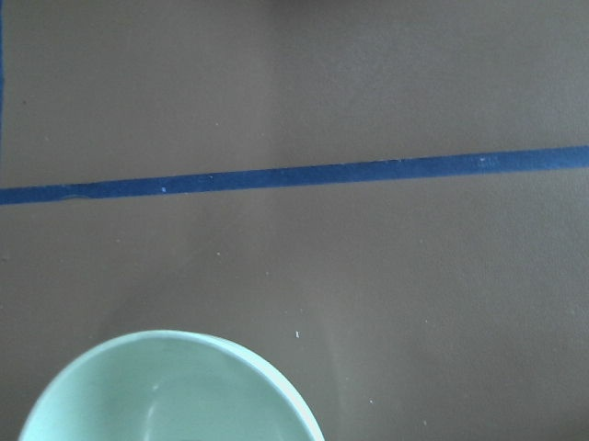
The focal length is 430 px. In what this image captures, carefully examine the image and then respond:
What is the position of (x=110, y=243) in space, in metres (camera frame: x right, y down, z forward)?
(-0.103, 0.014, 0.237)

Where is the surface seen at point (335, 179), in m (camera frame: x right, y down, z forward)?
(0.020, -0.020, 0.216)

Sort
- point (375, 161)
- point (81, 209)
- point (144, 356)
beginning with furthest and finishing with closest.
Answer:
1. point (81, 209)
2. point (375, 161)
3. point (144, 356)

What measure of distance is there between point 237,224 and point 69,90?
0.133 m

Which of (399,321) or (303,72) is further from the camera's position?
(303,72)

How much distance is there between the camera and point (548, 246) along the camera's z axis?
194 millimetres

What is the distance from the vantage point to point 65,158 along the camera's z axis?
0.247 metres

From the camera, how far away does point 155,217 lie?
23.3 cm

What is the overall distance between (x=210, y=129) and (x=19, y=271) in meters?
0.139

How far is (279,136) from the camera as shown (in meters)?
0.224

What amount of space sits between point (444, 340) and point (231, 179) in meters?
0.133

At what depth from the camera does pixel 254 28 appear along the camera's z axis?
0.232 metres

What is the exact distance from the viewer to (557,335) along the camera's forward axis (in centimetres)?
19.0

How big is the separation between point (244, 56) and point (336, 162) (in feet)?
0.257

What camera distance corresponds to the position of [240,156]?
22.7 cm

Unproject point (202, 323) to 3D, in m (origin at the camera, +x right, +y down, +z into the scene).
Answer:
(-0.049, 0.055, 0.222)

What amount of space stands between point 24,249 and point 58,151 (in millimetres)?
61

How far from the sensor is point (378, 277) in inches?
8.16

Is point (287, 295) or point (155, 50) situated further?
point (155, 50)

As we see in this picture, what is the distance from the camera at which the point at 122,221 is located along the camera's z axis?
0.236m

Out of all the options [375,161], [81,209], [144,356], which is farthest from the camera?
[81,209]

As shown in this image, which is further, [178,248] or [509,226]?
[178,248]

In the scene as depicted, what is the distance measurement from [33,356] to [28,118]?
140 mm
